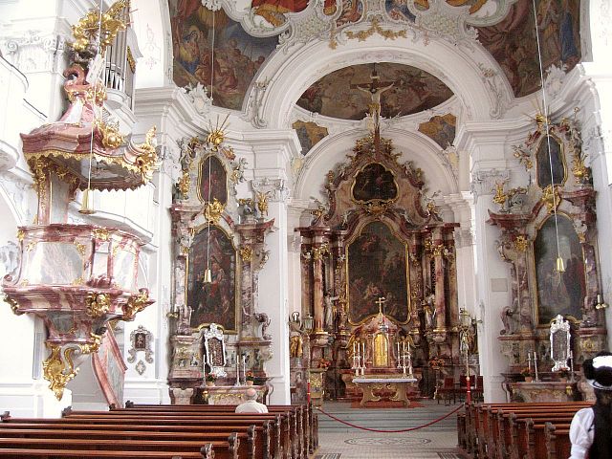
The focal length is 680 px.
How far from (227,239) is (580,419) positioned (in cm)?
1241

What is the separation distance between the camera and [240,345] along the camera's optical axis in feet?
50.4

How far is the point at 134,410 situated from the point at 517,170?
10518 mm

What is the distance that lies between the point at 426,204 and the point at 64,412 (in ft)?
53.3

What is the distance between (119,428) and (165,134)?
874 cm

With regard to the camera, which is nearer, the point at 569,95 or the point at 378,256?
the point at 569,95

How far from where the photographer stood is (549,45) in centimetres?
1503

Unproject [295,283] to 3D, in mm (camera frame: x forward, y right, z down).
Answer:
(21953, -324, 1743)

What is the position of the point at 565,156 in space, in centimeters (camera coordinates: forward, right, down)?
(1453, 554, -156)

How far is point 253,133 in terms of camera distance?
1659 cm

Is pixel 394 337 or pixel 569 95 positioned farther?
pixel 394 337

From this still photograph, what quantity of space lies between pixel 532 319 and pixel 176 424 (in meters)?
9.98

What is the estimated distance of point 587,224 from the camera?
13.4 meters

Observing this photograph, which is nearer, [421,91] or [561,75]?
[561,75]

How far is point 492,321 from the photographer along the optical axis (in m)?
15.3

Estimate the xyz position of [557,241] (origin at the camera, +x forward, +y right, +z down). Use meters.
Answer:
(14.45, 5.33, 0.25)

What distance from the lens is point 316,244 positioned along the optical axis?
2225cm

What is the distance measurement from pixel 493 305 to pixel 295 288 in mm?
8006

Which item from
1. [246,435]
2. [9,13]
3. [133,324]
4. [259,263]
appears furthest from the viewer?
[259,263]

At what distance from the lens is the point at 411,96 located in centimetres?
2181

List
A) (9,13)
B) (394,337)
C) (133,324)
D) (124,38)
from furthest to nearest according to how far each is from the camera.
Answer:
(394,337) > (133,324) > (124,38) > (9,13)

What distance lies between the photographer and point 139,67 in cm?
1459

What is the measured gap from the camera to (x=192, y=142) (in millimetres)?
15562
